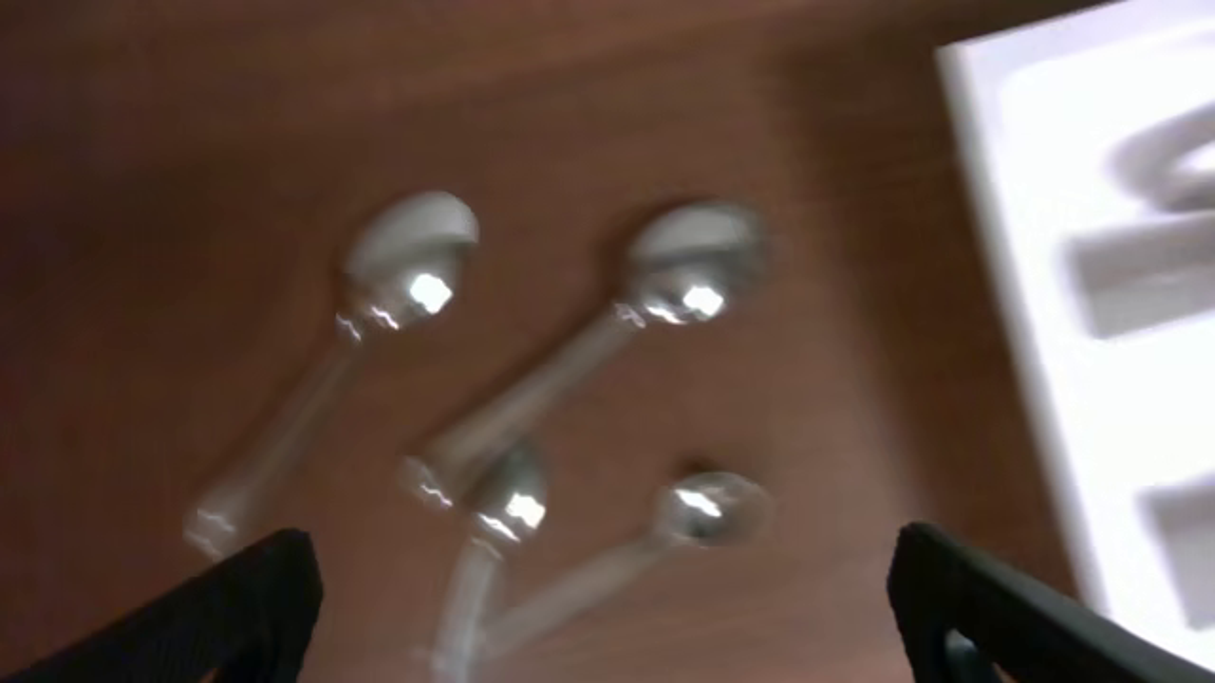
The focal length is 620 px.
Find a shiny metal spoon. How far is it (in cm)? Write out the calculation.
Position in the image: (403, 268)
Endpoints: (205, 553), (454, 197)
Apparent size = sqrt((454 - 205)^2 + (553 - 197)^2) = 434 px
Physical size: about 19.4 cm
Depth = focal length * physical size / apparent size = 620 * 19.4 / 434 = 27.7 cm
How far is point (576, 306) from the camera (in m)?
0.267
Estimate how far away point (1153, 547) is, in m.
0.245
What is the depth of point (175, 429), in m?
0.275
